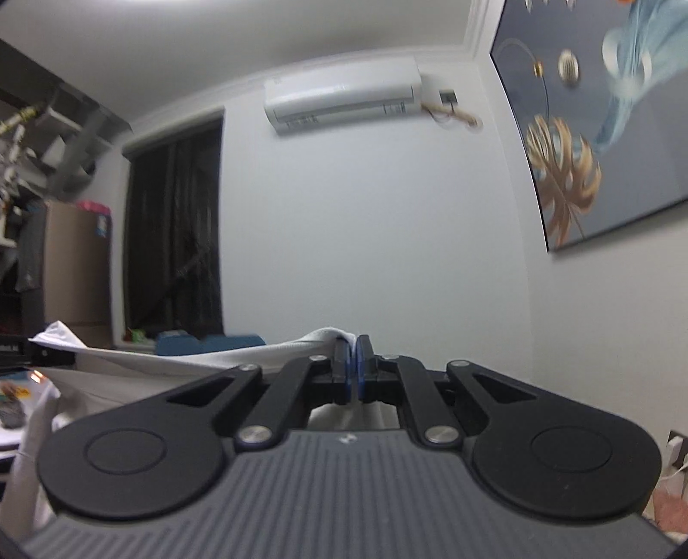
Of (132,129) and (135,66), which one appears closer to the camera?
(135,66)

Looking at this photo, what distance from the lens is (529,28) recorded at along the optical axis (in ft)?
2.579

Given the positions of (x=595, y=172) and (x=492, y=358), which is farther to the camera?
(x=492, y=358)

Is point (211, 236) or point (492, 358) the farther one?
point (211, 236)

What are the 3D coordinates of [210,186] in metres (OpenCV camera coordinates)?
(-0.867, -0.502, 1.823)

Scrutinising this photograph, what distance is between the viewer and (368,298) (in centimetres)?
149.9

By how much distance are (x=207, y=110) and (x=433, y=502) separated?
2270 millimetres

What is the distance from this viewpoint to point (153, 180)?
76.09 inches

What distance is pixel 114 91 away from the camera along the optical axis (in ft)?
4.734

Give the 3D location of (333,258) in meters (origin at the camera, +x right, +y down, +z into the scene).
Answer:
(-0.074, -0.045, 1.552)

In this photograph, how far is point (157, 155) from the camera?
1.955 m

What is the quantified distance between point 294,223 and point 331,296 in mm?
420

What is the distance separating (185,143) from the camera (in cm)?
191.8

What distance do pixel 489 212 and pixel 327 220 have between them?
810 millimetres

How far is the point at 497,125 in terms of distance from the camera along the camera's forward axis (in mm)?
1471

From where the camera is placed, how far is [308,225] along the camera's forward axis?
1595 mm

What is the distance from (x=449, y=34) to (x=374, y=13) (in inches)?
18.58

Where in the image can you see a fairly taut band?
[172, 361]
